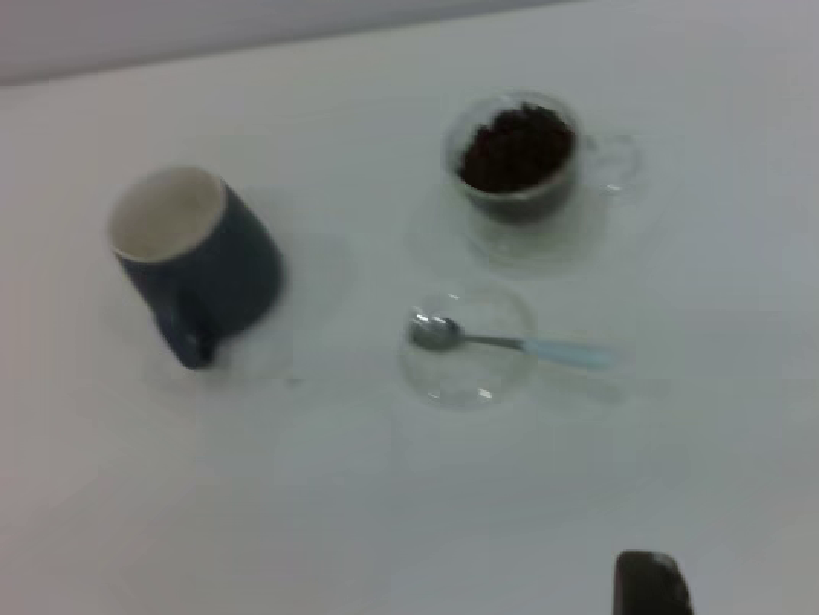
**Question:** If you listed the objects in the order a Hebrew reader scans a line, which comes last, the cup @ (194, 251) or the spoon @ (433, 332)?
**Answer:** the cup

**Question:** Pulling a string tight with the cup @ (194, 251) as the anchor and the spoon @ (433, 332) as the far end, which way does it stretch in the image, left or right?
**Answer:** right

